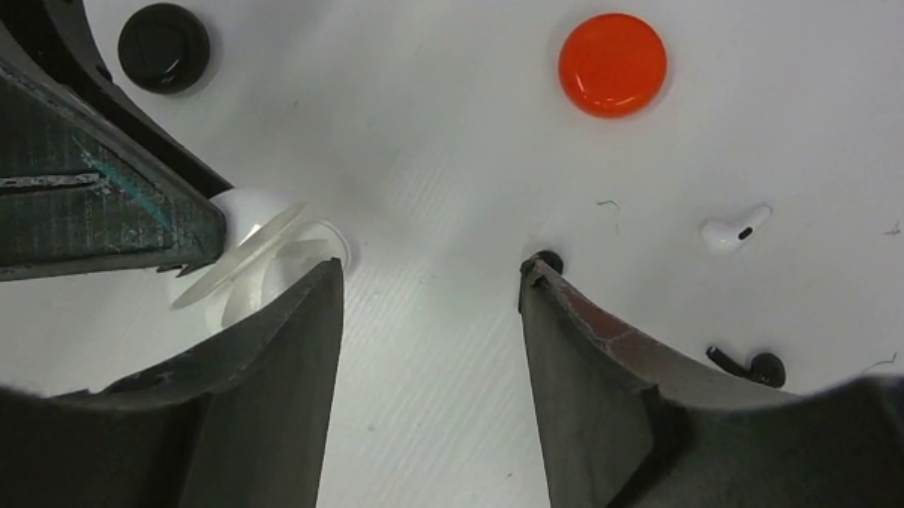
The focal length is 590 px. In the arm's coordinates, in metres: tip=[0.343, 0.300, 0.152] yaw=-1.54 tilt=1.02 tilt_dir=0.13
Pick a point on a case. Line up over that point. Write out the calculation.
Case: pixel (261, 245)
Going straight down, the gripper lands at: (479, 274)
Error right in the picture ≈ -0.045 m
Error up in the picture ≈ 0.007 m
Picture right, in the arm's axes = (cos(yaw), sin(yaw)) = (cos(-1.54), sin(-1.54)) = (0.031, -1.000)
Picture up, in the arm's axes = (-sin(yaw), cos(yaw)) = (1.000, 0.031)
Move = error right × picture right + error up × picture up = -0.045 × (0.031, -1.000) + 0.007 × (1.000, 0.031) = (0.006, 0.045) m
New position = tip + move = (0.343, 0.300) + (0.006, 0.045) = (0.349, 0.345) m
Length of the move = √(0.006² + 0.045²) = 0.045 m
Already lined up (within 0.02 m)? 0.045 ≥ 0.02, so no
